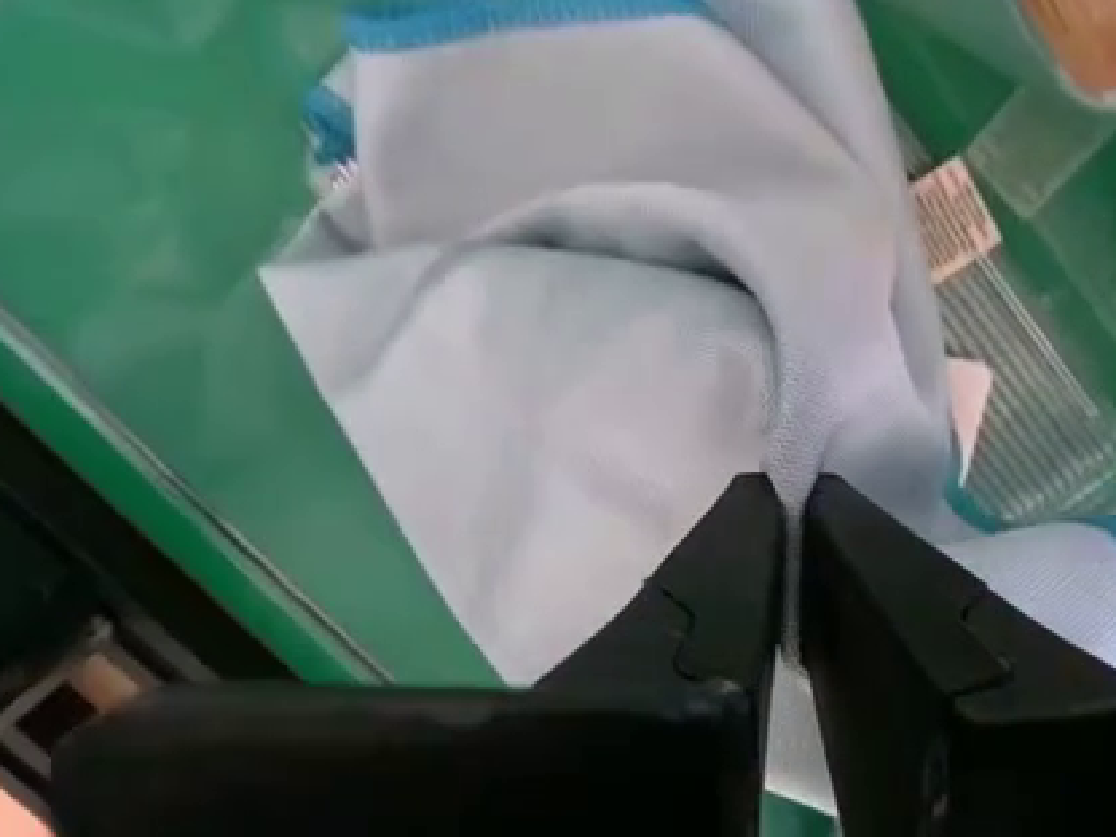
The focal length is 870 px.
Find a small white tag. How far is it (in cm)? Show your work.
Position in the image: (956, 224)
Edges: (926, 177), (969, 264)
Size in pixels = sqrt((969 - 926)**2 + (264 - 177)**2) = 97 px
True size ~ 2.6 cm
Depth = focal length * true size / size in pixels = 870 * 2.6 / 97 = 23.3 cm
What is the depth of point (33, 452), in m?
0.238
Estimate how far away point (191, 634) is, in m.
0.244
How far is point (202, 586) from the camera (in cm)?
25.5
